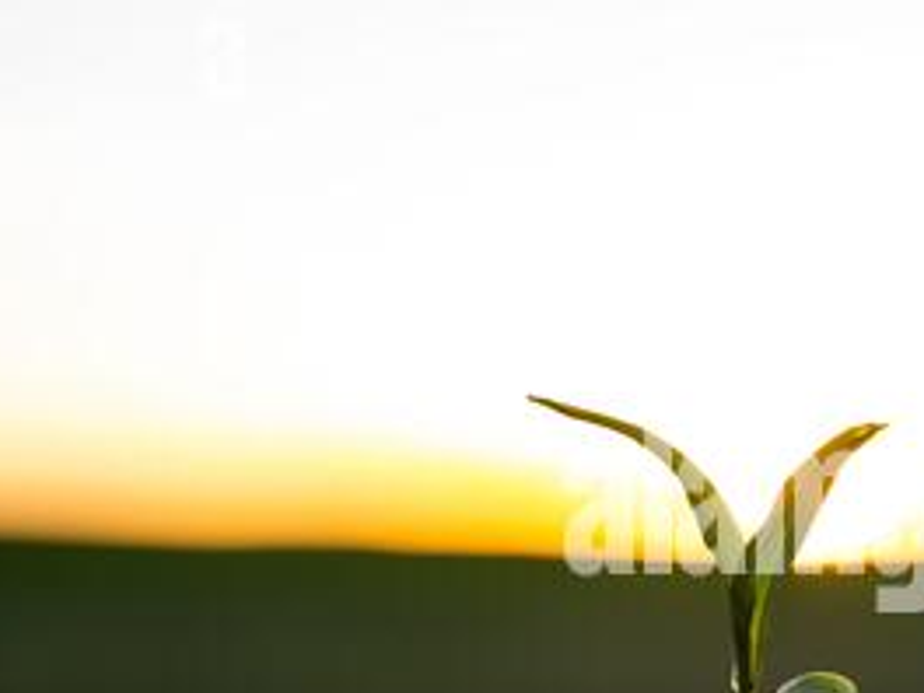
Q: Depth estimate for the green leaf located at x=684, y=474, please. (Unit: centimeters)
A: 42.0 cm
